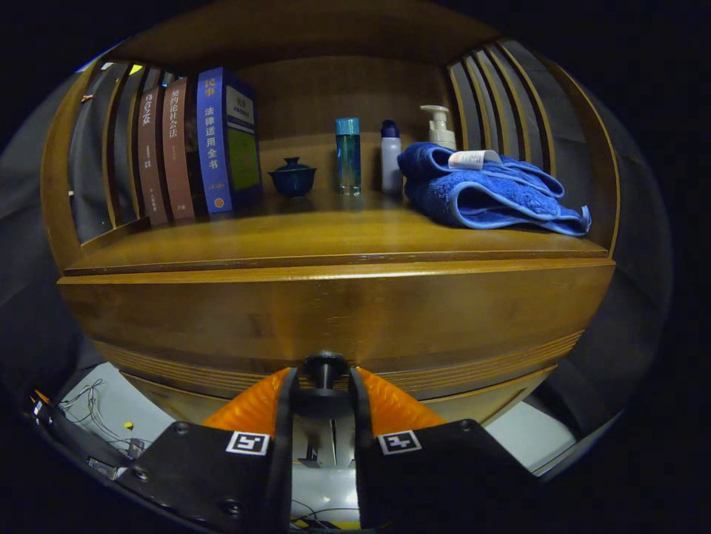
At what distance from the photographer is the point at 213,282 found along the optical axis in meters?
0.105

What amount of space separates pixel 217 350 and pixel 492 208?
229 millimetres

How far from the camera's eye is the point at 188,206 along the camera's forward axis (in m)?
0.271

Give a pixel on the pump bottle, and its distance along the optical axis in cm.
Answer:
(440, 127), 32.5 cm

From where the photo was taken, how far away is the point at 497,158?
0.554ft

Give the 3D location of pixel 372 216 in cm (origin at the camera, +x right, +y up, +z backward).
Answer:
(1.5, 4.9, -20.0)

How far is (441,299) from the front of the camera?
0.116 meters

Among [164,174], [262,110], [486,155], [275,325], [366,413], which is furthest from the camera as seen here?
[262,110]

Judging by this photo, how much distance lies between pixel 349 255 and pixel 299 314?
41 mm

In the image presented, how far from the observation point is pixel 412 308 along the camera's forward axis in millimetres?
117

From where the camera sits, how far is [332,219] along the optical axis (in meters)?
0.190

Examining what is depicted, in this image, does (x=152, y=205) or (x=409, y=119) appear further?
(x=409, y=119)

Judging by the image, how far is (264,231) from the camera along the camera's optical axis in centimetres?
16.8

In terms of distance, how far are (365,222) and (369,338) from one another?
98 millimetres

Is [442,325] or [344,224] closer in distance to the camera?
[442,325]

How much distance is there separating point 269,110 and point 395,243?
454 millimetres

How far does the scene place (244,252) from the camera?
12.7 centimetres

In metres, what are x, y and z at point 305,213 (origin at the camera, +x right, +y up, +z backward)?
(-0.045, 0.057, -0.216)
